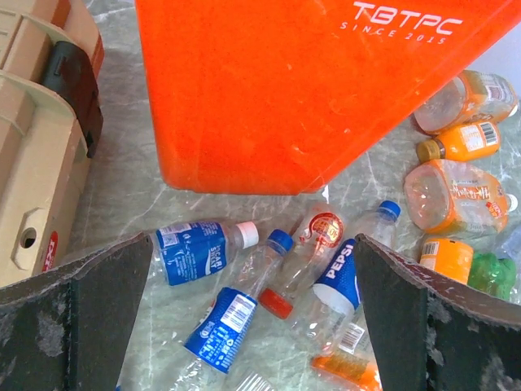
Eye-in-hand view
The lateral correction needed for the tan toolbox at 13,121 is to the left.
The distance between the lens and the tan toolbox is 23.6 centimetres.
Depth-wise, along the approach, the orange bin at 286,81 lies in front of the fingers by 15.3 centimetres.
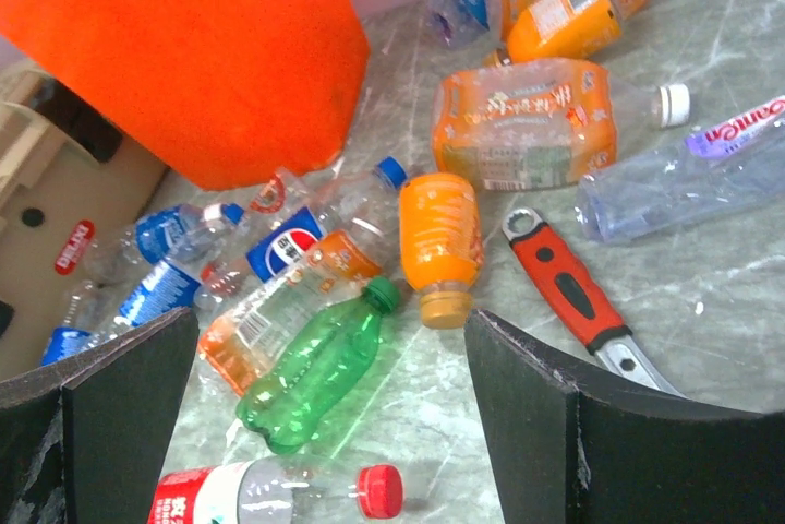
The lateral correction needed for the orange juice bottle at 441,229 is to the right.
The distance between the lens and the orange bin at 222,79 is 44.9 centimetres.
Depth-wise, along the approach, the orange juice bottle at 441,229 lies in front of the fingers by 16.5 centimetres.
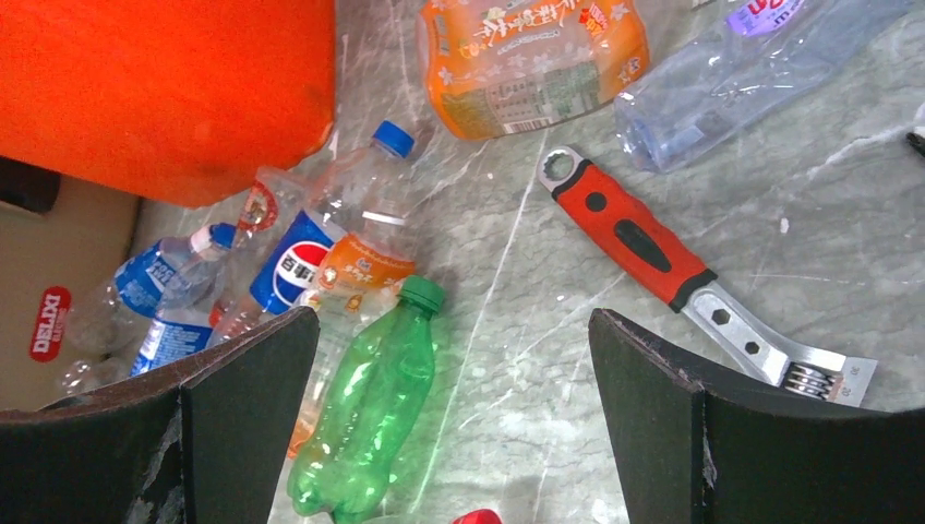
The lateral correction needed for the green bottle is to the left.
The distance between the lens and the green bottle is 29.1 centimetres.
